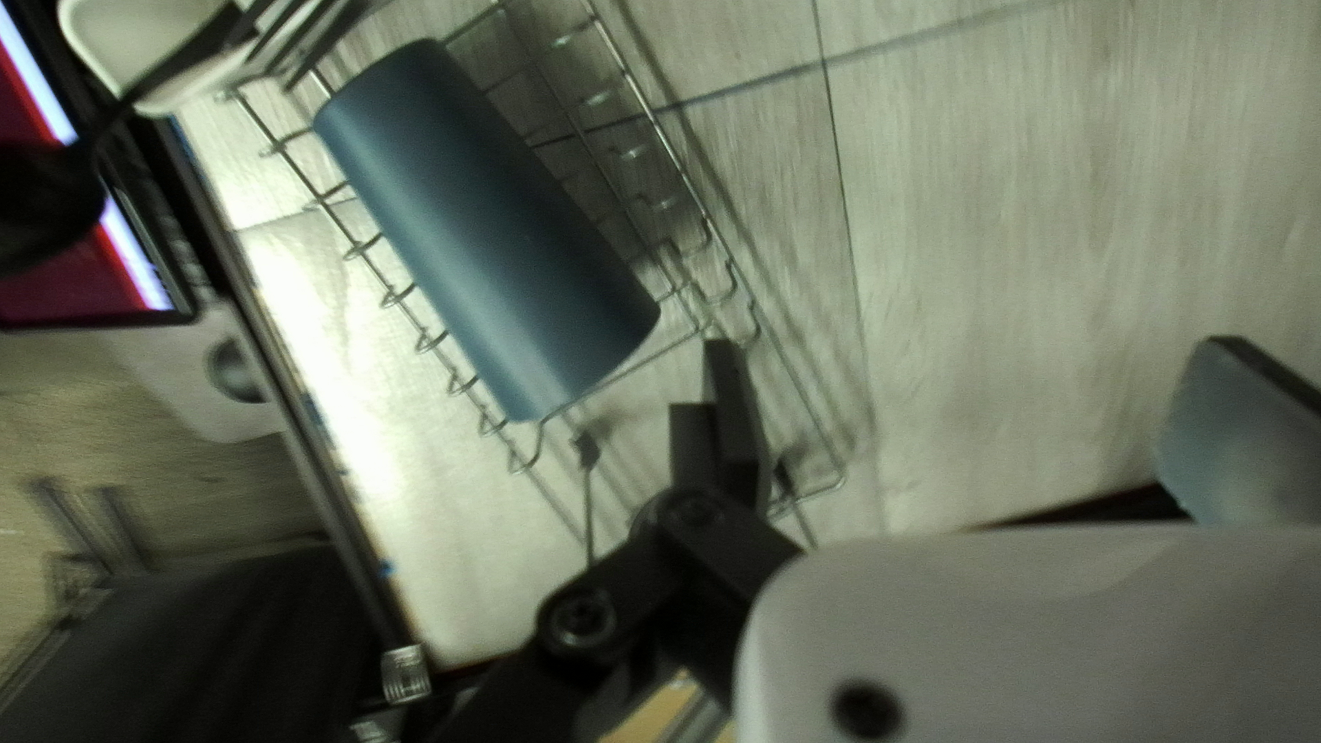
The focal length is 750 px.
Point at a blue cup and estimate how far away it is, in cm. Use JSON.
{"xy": [482, 234], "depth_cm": 29.6}
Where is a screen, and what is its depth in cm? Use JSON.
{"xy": [56, 282], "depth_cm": 40.9}
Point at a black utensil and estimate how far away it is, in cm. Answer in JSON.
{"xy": [47, 207], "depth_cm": 22.4}
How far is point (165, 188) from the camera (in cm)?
36.6
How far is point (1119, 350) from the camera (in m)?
0.451
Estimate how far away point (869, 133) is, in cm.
38.5
